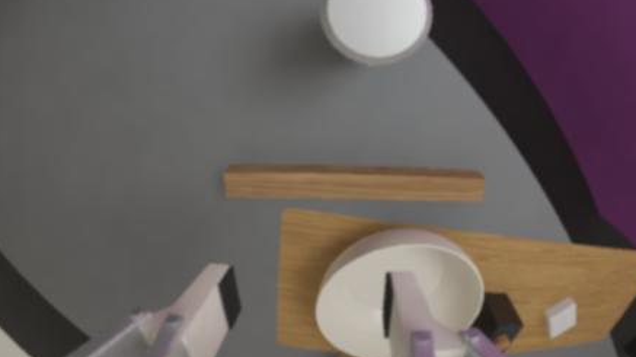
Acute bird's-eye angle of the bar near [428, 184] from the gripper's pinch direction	1°
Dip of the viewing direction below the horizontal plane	67°
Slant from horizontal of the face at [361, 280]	0°
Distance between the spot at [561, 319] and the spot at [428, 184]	14 in
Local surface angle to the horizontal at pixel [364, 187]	0°
